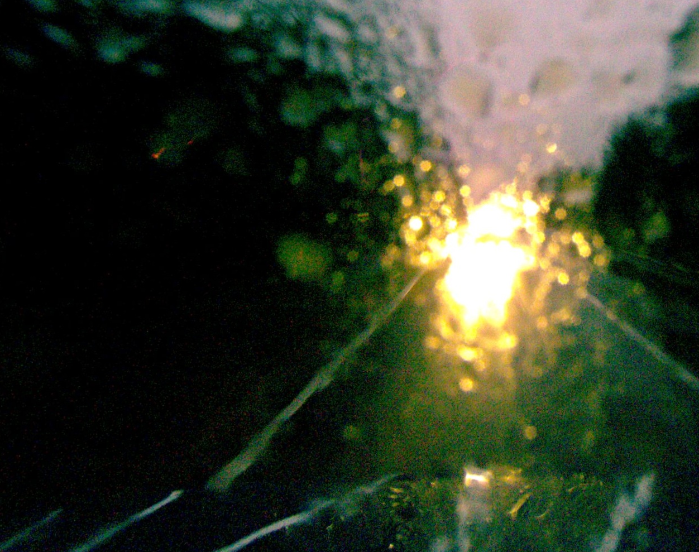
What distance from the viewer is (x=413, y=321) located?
7947 mm

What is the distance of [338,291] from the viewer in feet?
41.5

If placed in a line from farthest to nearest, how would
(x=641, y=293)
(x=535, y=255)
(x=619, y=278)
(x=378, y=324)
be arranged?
(x=535, y=255) → (x=619, y=278) → (x=641, y=293) → (x=378, y=324)

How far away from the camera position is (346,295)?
11766 millimetres

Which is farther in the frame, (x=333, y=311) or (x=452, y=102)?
(x=452, y=102)

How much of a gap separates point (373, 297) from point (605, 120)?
133 ft

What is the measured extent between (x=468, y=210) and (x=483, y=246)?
39.1m

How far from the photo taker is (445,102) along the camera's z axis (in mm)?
24047

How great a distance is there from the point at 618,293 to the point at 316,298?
644cm

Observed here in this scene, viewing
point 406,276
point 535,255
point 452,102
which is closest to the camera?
point 406,276

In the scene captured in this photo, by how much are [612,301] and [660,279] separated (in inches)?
128

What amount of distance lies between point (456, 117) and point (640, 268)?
43.8 feet

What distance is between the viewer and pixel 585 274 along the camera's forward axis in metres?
11.5

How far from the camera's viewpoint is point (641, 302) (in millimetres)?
7930

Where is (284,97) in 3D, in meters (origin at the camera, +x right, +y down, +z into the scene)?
(-2.45, -6.84, 20.20)

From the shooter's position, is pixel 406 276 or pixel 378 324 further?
pixel 406 276

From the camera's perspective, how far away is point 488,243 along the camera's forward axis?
24.8 meters

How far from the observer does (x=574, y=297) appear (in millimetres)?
8762

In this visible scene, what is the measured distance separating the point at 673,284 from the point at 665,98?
17799mm

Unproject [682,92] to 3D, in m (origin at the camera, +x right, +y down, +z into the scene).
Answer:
(16.97, -9.34, 22.42)

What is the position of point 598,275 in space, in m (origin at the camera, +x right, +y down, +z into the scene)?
(5.84, 0.08, 11.23)

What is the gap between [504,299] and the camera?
8980 millimetres

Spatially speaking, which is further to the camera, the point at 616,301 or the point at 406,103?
the point at 406,103
